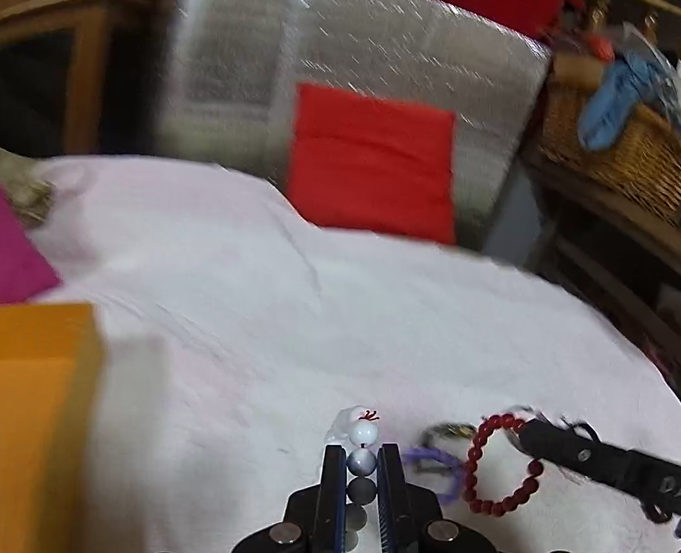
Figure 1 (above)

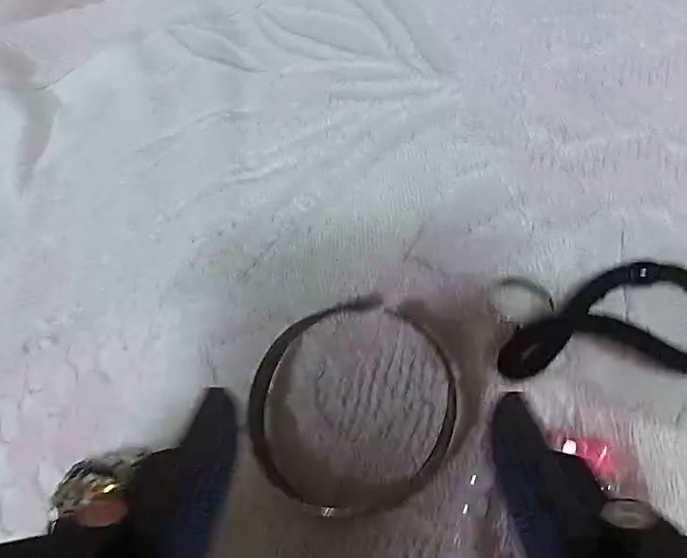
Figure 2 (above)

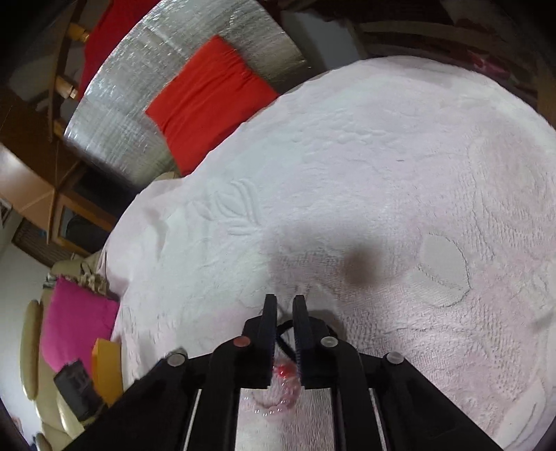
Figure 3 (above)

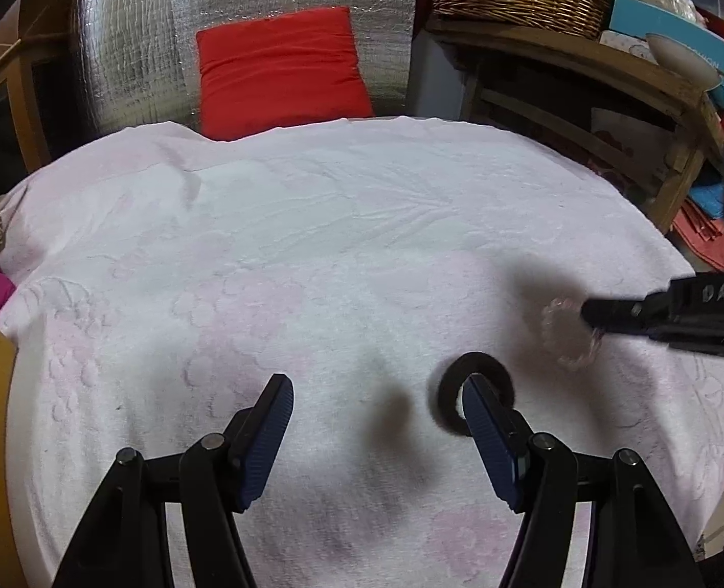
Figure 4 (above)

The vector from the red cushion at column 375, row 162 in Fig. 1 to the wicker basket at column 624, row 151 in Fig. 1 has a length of 56.3 centimeters.
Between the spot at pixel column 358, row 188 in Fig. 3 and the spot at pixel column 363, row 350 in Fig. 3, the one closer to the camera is the spot at pixel column 363, row 350 in Fig. 3.
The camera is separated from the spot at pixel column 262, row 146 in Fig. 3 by 31.8 centimeters.
